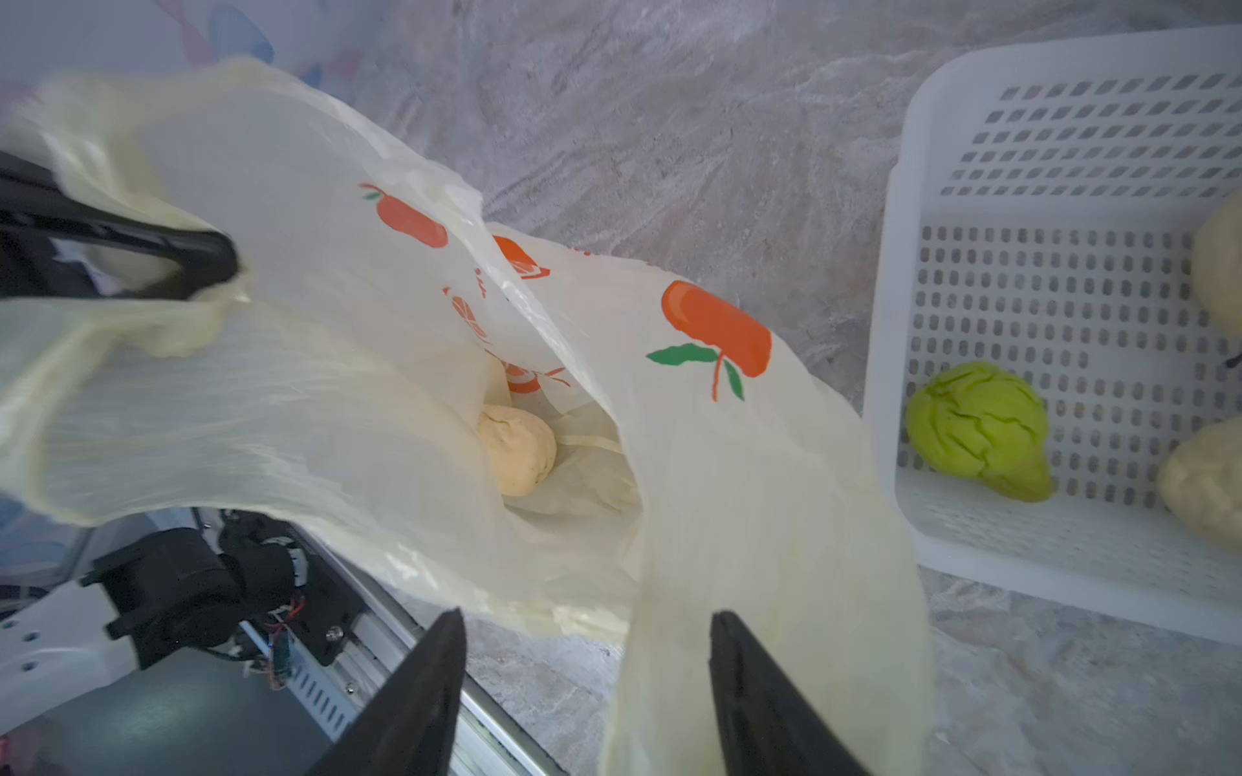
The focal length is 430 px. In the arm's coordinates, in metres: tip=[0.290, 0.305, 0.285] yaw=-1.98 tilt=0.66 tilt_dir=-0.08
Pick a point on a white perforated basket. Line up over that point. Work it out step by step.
White perforated basket: pixel (1071, 160)
Going straight down, the gripper lands at: (679, 508)
Gap right in the image ≈ 0.253 m
Gap up in the image ≈ 0.212 m
Image right, in the arm's axes = (cos(yaw), sin(yaw)) = (cos(-1.98), sin(-1.98)) = (-0.398, -0.917)
Image up, in the arm's axes = (-sin(yaw), cos(yaw)) = (0.917, -0.398)
Move = gap right × image right + gap up × image up = 0.253 × (-0.398, -0.917) + 0.212 × (0.917, -0.398) = (0.094, -0.316) m
New position = tip + move = (0.290, 0.305) + (0.094, -0.316) = (0.384, -0.011) m
Distance to move = √(0.094² + (-0.316)²) = 0.330 m
Already lined up (within 0.02 m)? 0.330 ≥ 0.02, so no
